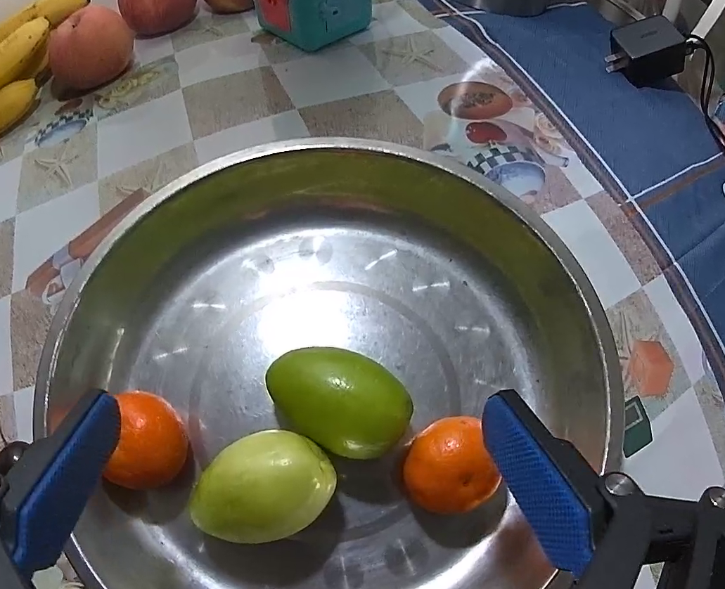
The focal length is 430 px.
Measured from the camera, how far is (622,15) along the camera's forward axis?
35.8 centimetres

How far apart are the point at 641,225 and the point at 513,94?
0.402ft

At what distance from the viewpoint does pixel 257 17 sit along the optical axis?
0.31 meters

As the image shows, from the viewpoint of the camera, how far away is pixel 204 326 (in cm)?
18.8

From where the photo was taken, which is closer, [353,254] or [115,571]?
[115,571]

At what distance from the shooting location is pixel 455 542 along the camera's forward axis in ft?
0.49

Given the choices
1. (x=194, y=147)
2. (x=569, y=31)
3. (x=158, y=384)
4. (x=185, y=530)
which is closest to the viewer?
(x=185, y=530)

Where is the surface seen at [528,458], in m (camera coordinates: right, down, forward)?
(0.040, 0.038, 0.091)

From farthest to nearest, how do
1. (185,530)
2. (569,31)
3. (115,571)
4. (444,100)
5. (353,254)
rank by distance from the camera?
(569,31)
(444,100)
(353,254)
(185,530)
(115,571)

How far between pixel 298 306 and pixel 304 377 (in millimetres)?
52

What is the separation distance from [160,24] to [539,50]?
0.32m

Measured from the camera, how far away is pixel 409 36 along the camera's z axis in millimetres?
292

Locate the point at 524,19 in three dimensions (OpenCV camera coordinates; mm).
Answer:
(160, -247, 320)

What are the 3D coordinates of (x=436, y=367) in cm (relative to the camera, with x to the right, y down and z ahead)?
(3.2, 3.2, 18.3)

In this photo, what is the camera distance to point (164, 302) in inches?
7.38

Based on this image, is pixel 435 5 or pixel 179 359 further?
pixel 435 5

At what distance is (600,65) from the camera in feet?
0.96

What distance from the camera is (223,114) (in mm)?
246

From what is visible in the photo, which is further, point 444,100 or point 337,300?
point 444,100

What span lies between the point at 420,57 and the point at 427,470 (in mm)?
270

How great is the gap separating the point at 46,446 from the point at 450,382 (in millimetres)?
152

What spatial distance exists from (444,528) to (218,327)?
0.13m

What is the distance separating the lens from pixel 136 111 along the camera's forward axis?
0.25 metres
